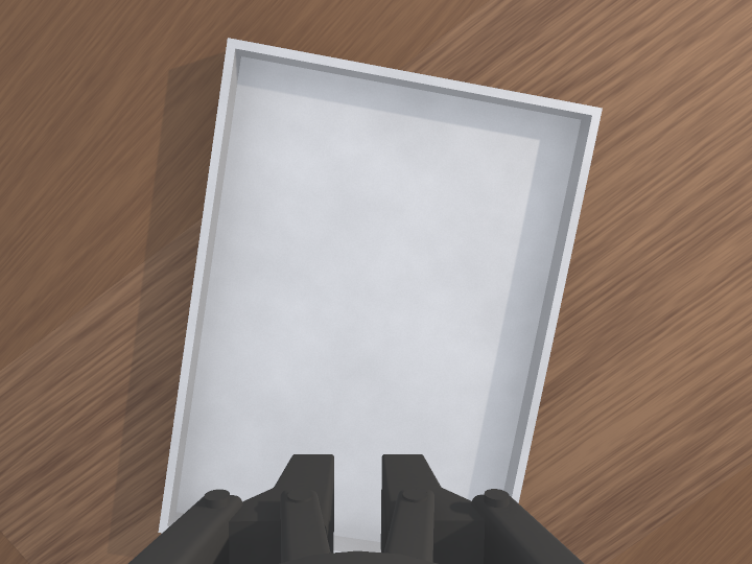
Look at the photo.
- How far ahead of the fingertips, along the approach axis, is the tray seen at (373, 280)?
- around 7.6 inches
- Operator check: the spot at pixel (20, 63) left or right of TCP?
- left
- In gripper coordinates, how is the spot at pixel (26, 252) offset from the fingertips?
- left: 7.0 inches, up: 1.9 inches and forward: 7.7 inches
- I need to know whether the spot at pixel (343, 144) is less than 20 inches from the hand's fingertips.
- yes
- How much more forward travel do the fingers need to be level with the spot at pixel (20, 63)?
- around 7.6 inches
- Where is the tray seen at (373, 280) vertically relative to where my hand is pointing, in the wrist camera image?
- up: 1.3 inches
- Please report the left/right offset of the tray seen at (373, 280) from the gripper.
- right: 0.3 inches
